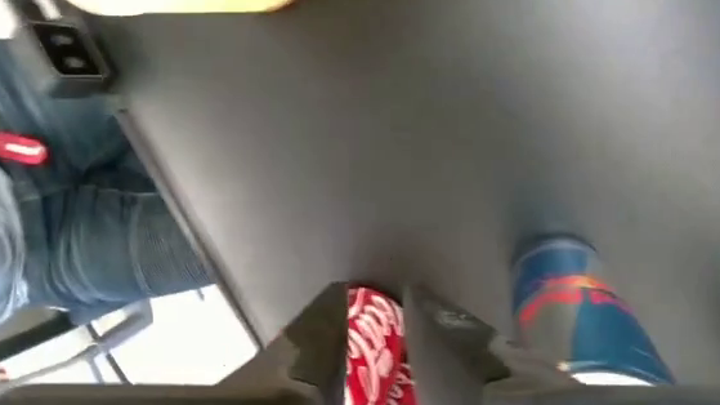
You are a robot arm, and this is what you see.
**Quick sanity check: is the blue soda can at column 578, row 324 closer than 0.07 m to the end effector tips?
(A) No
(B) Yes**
(A)

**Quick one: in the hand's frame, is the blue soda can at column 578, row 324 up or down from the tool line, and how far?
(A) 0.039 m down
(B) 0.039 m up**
(A)

